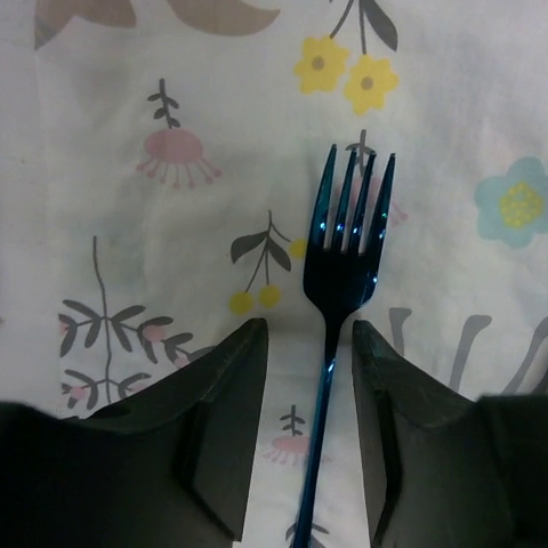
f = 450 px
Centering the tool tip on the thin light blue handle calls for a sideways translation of 0.001 metres left.
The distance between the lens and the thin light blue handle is 0.174 metres.
